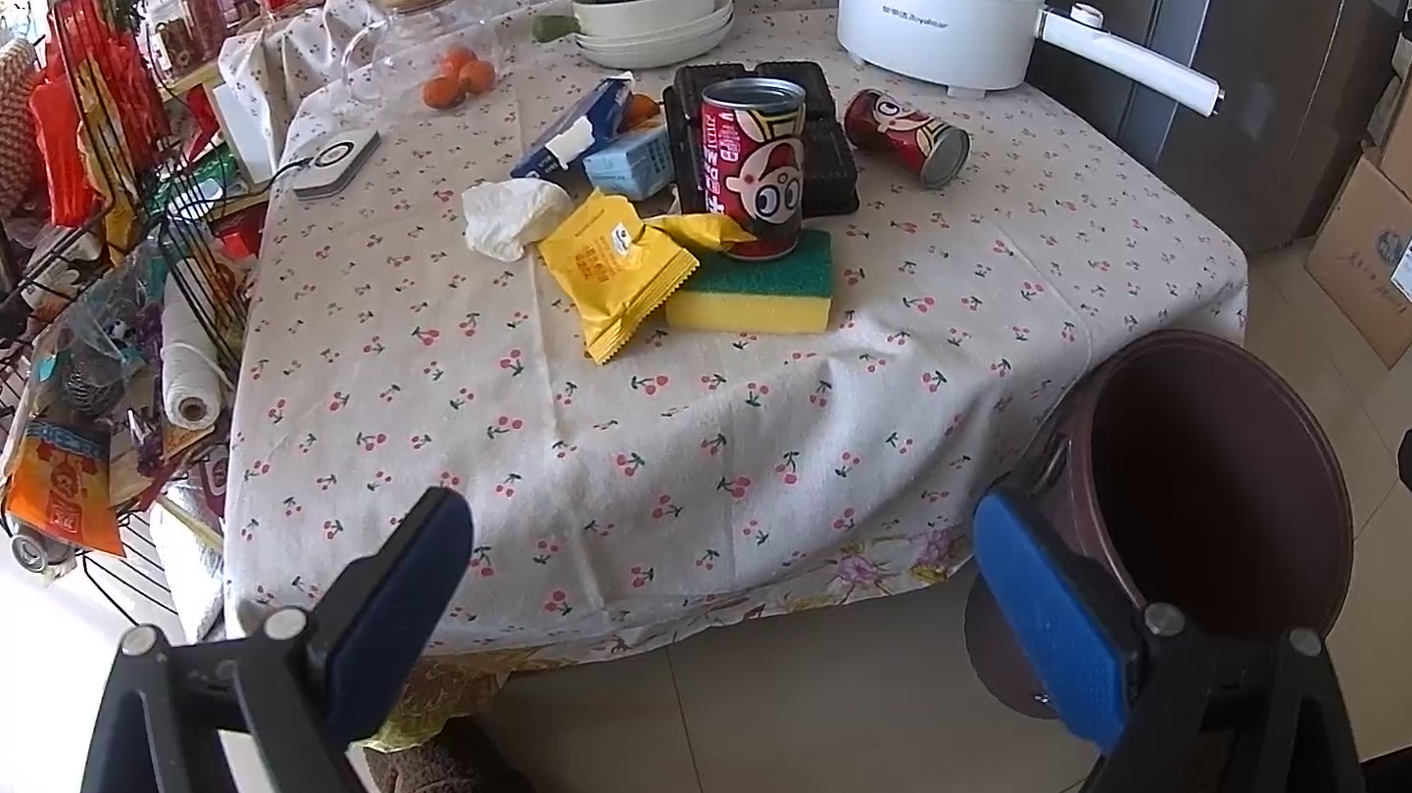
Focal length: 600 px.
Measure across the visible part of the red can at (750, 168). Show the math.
Physical size ≈ 4.9 cm
Opposite edges: (704, 168), (803, 168)
Apparent size = 803 − 704 = 99 px
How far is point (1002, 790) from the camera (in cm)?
36.9
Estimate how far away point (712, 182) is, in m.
0.296
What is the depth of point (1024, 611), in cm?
8.7
